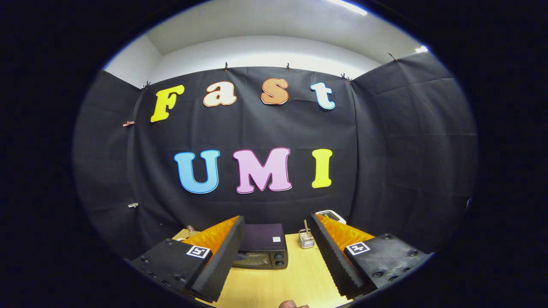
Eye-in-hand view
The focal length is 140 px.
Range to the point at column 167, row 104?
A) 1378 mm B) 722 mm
B) 722 mm
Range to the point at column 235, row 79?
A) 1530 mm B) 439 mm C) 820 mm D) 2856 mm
C) 820 mm
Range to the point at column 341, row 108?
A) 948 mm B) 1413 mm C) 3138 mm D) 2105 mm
A) 948 mm
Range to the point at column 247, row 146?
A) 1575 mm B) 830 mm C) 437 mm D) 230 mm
B) 830 mm
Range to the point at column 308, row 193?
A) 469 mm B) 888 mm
B) 888 mm
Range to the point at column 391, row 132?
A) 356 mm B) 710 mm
B) 710 mm
